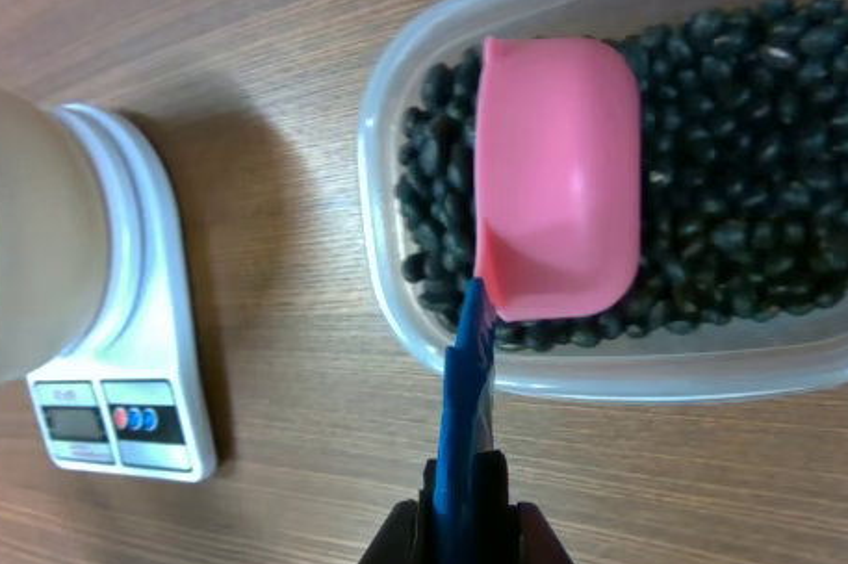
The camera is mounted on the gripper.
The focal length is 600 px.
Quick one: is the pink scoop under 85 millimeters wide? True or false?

true

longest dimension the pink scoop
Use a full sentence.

Measured along its longest side, the pink scoop is about 66 millimeters.

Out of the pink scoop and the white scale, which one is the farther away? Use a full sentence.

Comparing how far the pink scoop and the white scale are from the camera, the farther is the white scale.

